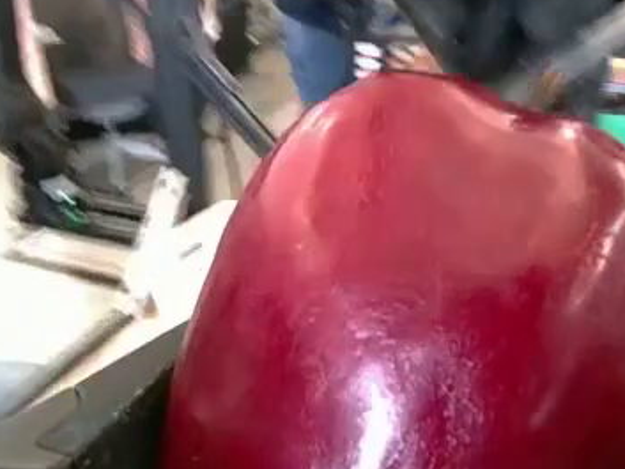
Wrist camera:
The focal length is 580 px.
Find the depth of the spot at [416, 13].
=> 17.0 centimetres
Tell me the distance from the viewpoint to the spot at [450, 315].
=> 6.3 centimetres
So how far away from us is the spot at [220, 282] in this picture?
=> 7.6 centimetres
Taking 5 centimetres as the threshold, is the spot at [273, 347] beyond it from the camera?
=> yes
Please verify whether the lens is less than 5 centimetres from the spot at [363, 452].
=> no
